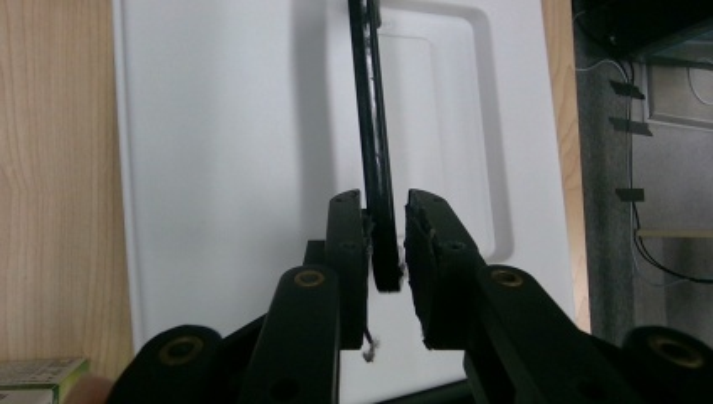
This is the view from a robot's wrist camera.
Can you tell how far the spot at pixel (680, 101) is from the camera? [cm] It's roughly 138.6 cm from the lens.
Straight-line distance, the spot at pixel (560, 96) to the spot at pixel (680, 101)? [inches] Estimated: 58.3 in.
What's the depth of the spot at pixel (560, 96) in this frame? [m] About 0.363 m from the camera.
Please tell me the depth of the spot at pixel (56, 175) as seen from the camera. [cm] Somewhere near 22.5 cm.
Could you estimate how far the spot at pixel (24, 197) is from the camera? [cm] Looks like 22.0 cm.
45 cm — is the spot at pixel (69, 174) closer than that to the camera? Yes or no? yes
